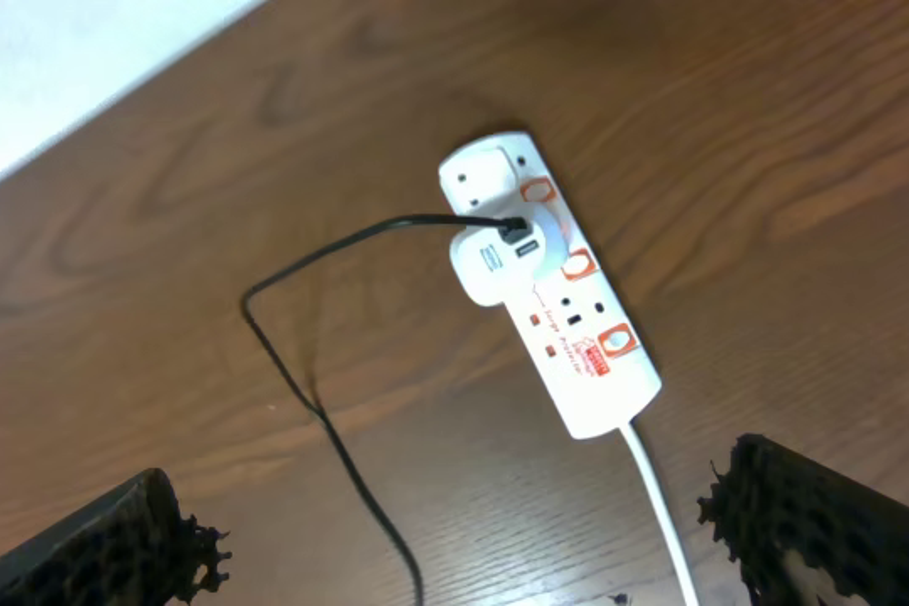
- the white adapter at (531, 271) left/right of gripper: Right
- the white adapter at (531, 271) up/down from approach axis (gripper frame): Down 51 mm
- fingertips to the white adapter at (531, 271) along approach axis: 239 mm
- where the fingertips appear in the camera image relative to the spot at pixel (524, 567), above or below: Above
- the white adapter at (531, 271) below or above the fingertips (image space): Above
